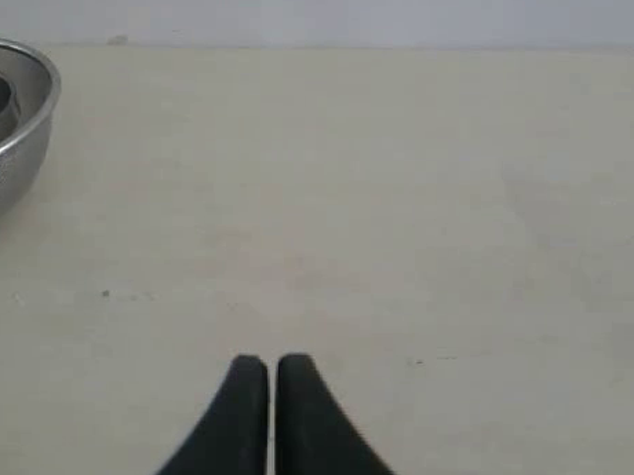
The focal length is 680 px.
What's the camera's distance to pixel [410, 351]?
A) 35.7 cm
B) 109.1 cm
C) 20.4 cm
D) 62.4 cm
A)
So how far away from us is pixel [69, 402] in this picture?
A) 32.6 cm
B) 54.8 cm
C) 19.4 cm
A)
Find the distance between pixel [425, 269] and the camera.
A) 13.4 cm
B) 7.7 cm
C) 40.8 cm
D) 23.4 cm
C)
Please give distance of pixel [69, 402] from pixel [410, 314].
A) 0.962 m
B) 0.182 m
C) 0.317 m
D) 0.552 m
B)
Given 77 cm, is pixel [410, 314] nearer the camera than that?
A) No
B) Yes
B)
